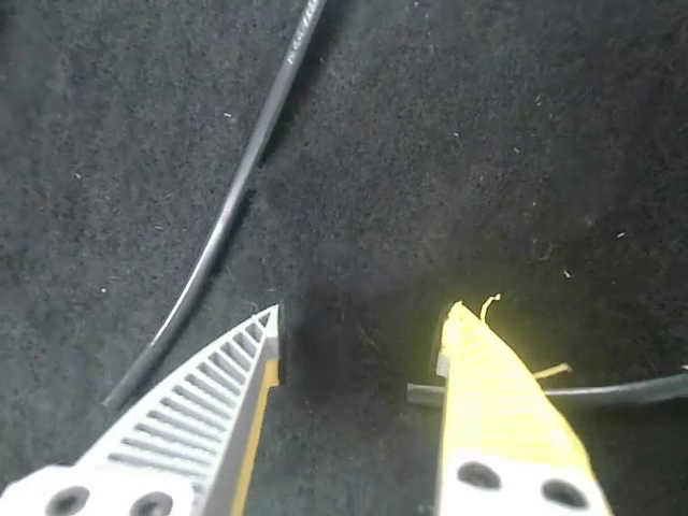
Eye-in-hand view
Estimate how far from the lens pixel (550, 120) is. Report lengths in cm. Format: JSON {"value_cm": 13}
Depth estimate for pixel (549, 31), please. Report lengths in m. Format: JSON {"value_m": 0.13}
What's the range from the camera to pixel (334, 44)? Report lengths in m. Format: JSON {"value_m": 0.14}
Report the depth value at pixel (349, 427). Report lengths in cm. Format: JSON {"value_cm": 14}
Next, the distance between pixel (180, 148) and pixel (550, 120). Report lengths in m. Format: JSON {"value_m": 0.10}
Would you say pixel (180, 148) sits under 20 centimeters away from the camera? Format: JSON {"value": true}
